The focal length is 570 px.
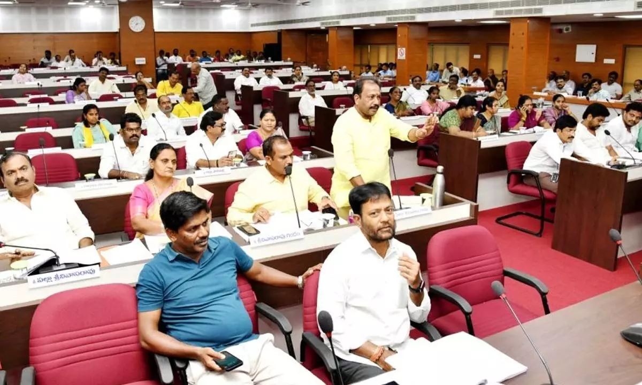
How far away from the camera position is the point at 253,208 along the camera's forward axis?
133 inches

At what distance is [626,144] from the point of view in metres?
6.01

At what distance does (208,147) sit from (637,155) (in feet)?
13.2

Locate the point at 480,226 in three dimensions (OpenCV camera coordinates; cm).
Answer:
(82, 18, 293)

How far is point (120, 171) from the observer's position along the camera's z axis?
4555 millimetres

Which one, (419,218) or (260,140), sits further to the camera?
(260,140)

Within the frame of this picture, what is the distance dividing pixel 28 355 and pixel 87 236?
1048mm

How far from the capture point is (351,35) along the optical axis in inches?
679

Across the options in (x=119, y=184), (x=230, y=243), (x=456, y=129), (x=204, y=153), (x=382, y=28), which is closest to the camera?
(x=230, y=243)

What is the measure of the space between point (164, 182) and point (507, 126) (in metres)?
5.32

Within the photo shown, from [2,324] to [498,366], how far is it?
1848 mm

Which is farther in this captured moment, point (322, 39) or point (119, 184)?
point (322, 39)

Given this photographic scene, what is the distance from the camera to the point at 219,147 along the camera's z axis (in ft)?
16.8

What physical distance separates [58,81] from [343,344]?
1177cm

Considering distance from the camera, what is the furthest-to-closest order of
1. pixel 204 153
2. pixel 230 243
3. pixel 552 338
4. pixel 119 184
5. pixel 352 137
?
1. pixel 204 153
2. pixel 119 184
3. pixel 352 137
4. pixel 230 243
5. pixel 552 338

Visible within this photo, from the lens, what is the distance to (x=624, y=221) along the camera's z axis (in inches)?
190

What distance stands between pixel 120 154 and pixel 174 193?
2581mm

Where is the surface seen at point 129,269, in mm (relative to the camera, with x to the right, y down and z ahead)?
(-831, 333, 2463)

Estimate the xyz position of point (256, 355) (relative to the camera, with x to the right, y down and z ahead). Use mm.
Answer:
(-255, 646, 2246)

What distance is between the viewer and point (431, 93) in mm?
8328

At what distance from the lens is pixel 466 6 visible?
39.3 feet

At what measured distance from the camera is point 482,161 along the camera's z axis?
19.4 ft
